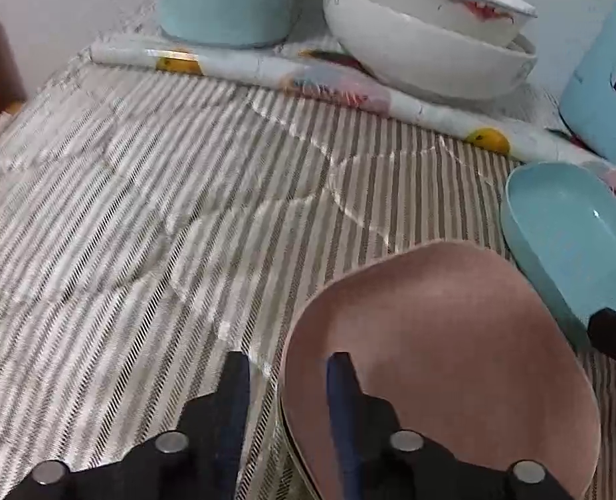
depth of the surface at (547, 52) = 16 inches
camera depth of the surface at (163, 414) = 6 inches
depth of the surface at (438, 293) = 7 inches
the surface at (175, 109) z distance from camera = 11 inches
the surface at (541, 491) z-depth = 2 inches
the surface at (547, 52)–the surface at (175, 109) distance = 17 inches
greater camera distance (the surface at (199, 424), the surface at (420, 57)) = the surface at (420, 57)
